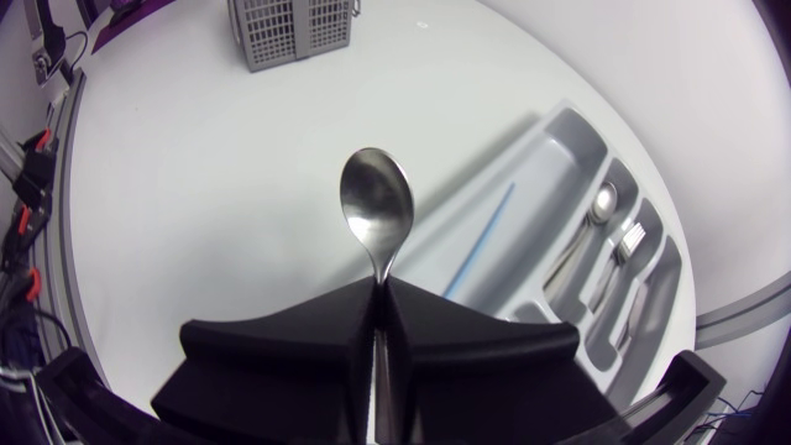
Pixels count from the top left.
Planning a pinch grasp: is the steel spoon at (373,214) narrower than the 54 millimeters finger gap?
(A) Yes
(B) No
A
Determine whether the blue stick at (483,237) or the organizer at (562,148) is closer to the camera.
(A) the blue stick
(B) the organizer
A
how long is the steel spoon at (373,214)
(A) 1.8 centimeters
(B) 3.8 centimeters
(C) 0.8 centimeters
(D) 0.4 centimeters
B
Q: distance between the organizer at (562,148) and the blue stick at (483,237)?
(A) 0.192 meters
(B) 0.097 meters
A
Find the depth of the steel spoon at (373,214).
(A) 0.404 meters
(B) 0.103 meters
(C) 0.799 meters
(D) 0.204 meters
B
